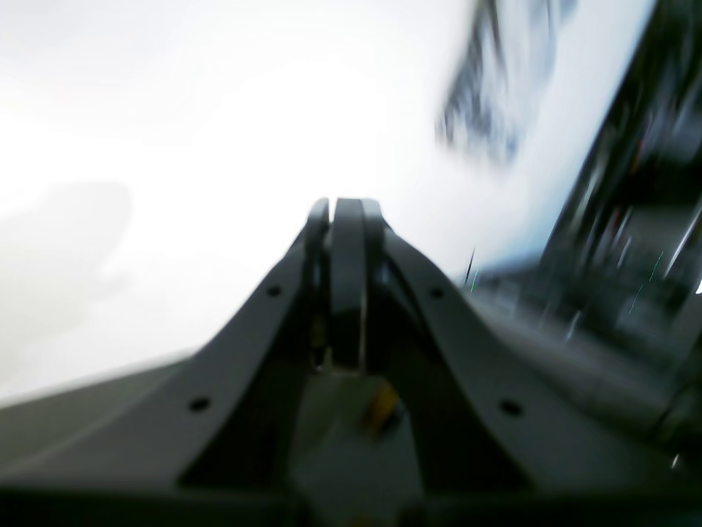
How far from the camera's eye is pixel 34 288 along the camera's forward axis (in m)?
0.227

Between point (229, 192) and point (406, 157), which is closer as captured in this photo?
point (229, 192)

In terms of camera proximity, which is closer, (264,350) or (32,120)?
(264,350)

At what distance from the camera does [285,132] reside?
12.63 inches

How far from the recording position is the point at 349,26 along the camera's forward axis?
1.074 ft

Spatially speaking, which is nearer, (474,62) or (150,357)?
(150,357)

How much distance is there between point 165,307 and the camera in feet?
0.981

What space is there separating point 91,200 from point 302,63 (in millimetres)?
179

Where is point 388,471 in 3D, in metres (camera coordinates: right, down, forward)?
(0.231, 1.271, 2.438)

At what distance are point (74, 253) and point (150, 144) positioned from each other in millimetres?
79

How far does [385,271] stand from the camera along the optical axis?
0.302 ft

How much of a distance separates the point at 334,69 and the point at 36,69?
20.9cm

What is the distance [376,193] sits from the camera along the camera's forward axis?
44.8cm

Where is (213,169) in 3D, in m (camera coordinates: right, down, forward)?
(-0.098, -0.067, 0.286)

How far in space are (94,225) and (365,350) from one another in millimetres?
219

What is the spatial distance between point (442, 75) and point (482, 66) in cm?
6.6

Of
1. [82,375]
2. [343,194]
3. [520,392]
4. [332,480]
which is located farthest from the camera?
[332,480]

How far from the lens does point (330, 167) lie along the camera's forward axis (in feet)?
1.238

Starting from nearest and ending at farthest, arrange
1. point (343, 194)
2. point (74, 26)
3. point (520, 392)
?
1. point (520, 392)
2. point (74, 26)
3. point (343, 194)

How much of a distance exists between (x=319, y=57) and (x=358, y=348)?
29.1cm

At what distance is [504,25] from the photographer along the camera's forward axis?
1.538ft

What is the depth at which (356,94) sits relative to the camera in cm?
36.5

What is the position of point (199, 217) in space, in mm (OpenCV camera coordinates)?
(-110, -34, 292)
